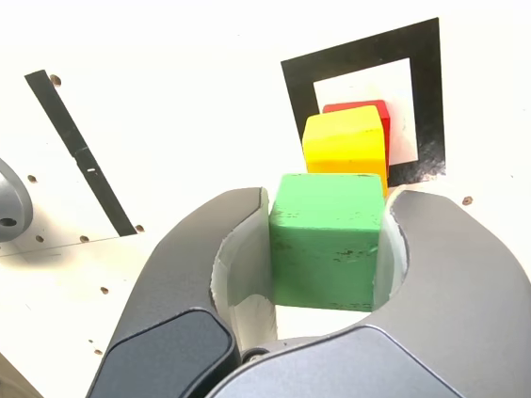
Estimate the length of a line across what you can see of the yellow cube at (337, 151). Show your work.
True size ~ 4.0 cm
Opposite edges: (303, 154), (385, 147)
Size in the image = sqrt((385 - 303)**2 + (154 - 147)**2) = 82 px
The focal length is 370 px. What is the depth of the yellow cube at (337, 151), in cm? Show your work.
Distance = focal length * true size / size in the image = 370 * 4.0 / 82 = 18.0 cm
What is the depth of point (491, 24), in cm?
21.3
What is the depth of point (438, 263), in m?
0.07
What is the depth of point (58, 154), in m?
0.31
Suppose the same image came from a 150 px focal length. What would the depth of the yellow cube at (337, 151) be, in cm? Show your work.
Distance = focal length * true size / size in the image = 150 * 4.0 / 82 = 7.3 cm
